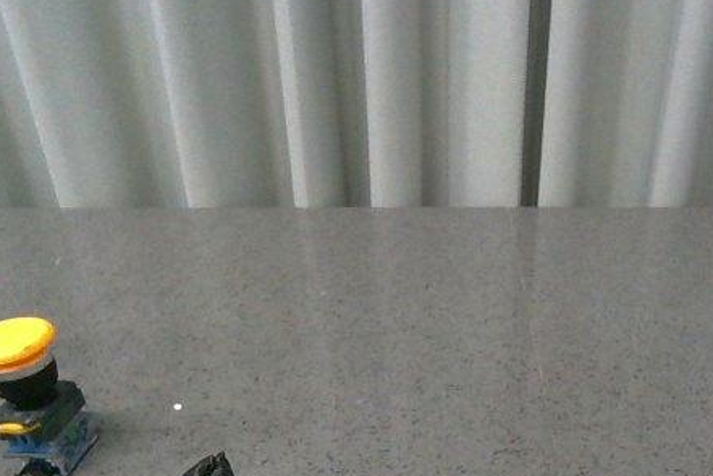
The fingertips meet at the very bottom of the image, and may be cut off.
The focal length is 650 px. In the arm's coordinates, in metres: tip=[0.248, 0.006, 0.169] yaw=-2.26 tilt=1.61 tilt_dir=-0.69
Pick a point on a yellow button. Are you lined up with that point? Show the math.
Yellow button: pixel (26, 394)
Spot straight below the gripper: below the image
Offset right in the image ≈ -0.203 m
Offset up in the image ≈ 0.181 m
Image right, in the arm's axes = (cos(yaw), sin(yaw)) = (cos(-2.26), sin(-2.26)) = (-0.636, -0.772)
Image up, in the arm's axes = (-sin(yaw), cos(yaw)) = (0.772, -0.636)
Move = offset right × image right + offset up × image up = -0.203 × (-0.636, -0.772) + 0.181 × (0.772, -0.636) = (0.269, 0.042) m
Goal = tip + move = (0.248, 0.006) + (0.269, 0.042) = (0.517, 0.048) m
Length of the move = √(0.269² + 0.042²) = 0.272 m
Lined up (within 0.02 m)? 0.272 ≥ 0.02, so no
